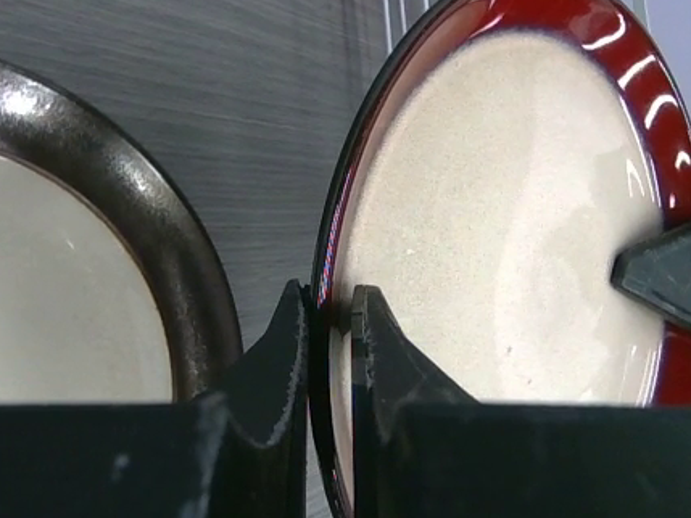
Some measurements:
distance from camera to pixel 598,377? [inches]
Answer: 9.0 inches or so.
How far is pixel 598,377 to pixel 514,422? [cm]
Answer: Approximately 21.2 centimetres.
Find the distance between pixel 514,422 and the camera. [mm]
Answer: 35 millimetres or so.
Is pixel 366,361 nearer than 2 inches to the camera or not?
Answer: No
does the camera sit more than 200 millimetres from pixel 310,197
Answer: Yes
